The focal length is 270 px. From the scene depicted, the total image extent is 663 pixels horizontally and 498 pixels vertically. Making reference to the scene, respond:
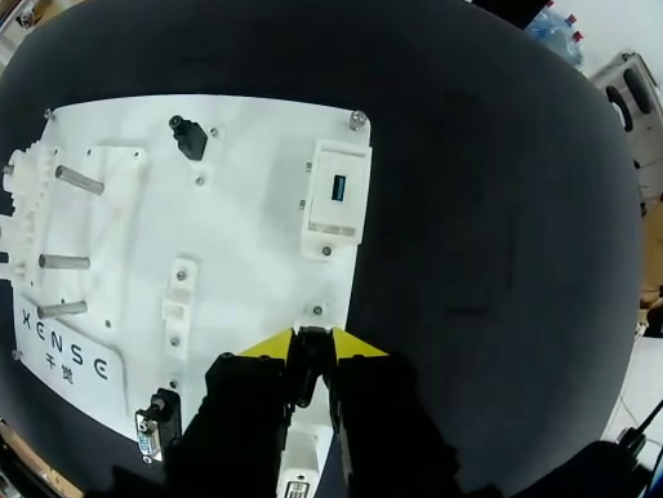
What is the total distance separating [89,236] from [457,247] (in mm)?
236

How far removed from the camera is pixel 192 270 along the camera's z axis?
0.442ft

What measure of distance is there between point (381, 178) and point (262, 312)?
0.329ft

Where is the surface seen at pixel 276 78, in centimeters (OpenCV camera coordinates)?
(-3.6, -11.2, 15.2)

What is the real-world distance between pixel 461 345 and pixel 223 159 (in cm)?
18.2

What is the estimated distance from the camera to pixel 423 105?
6.28 inches

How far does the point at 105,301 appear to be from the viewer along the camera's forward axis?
125 millimetres

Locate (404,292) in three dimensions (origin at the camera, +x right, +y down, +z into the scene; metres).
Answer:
(0.042, 0.025, 0.152)

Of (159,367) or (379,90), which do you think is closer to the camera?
(159,367)

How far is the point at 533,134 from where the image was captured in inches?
6.53

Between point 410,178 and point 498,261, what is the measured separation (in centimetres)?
8.1

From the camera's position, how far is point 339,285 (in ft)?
0.460

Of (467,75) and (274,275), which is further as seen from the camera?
(467,75)

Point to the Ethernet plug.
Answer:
[310,364]

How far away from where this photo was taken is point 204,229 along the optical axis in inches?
5.38

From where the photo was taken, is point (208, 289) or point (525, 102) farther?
point (525, 102)

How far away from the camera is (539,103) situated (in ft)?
0.557

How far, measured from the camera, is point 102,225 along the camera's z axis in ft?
0.417
